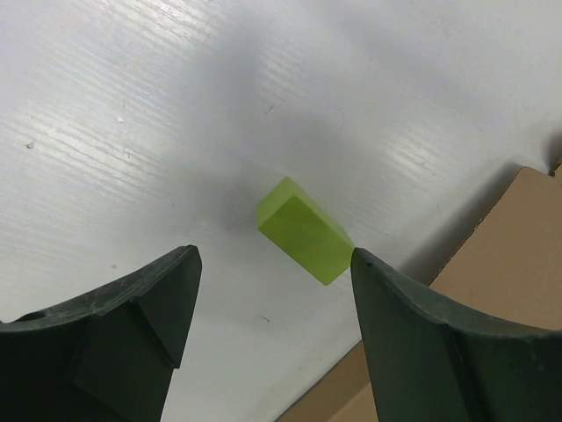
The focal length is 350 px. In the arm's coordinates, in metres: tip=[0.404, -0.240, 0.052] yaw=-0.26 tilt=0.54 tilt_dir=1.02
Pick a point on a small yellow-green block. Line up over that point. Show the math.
Small yellow-green block: at (305, 230)
Where the gripper would land: (270, 238)
Gap right in the picture ≈ 0.017 m
Gap up in the picture ≈ 0.002 m
Picture right, in the arm's axes = (cos(yaw), sin(yaw)) = (cos(-0.26), sin(-0.26)) = (0.966, -0.257)
Picture up, in the arm's axes = (-sin(yaw), cos(yaw)) = (0.257, 0.966)
Move = gap right × picture right + gap up × picture up = 0.017 × (0.966, -0.257) + 0.002 × (0.257, 0.966) = (0.017, -0.002) m
Goal = tip + move = (0.404, -0.240) + (0.017, -0.002) = (0.421, -0.242) m
Length of the move = √(0.017² + (-0.002)²) = 0.017 m
Lined up already (within 0.02 m)? 0.017 < 0.02, so yes
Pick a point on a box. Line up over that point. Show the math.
Box: at (514, 265)
Where the gripper would land: (270, 238)
Gap right in the picture ≈ 0.144 m
Gap up in the picture ≈ -0.031 m
Picture right, in the arm's axes = (cos(yaw), sin(yaw)) = (cos(-0.26), sin(-0.26)) = (0.966, -0.257)
Picture up, in the arm's axes = (-sin(yaw), cos(yaw)) = (0.257, 0.966)
Move = gap right × picture right + gap up × picture up = 0.144 × (0.966, -0.257) + (-0.031) × (0.257, 0.966) = (0.131, -0.067) m
Goal = tip + move = (0.404, -0.240) + (0.131, -0.067) = (0.535, -0.307) m
Length of the move = √(0.131² + (-0.067)²) = 0.147 m
Lined up already (within 0.02 m)? 0.147 ≥ 0.02, so no
